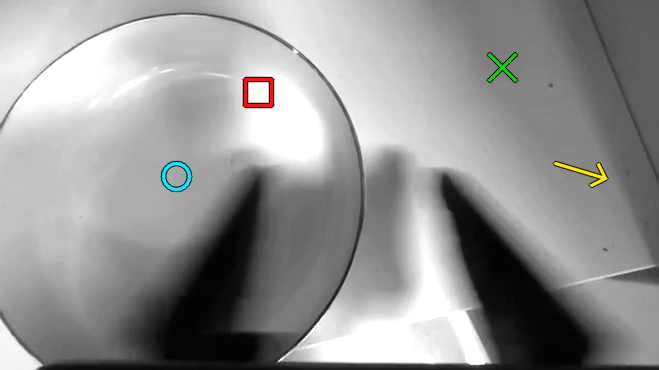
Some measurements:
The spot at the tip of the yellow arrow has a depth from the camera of 6.1 inches.
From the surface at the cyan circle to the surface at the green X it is 6.3 inches.
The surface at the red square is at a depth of 5.8 inches.
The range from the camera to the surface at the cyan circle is 5.8 inches.
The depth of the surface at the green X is 6.3 inches.
